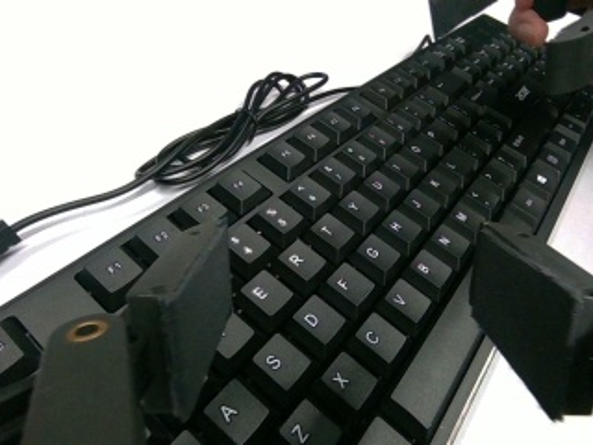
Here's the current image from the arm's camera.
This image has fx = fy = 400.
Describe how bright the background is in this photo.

The background is very bright and looks washed out to almost pure white.

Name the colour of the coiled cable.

The coiled cable is black.

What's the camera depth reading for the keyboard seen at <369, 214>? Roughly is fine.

0.17 m.

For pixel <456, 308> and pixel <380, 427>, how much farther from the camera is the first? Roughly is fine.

0.03 m.

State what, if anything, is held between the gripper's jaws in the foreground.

The jaws are open and aren't gripping anything, with a keyboard in view between and beyond them.

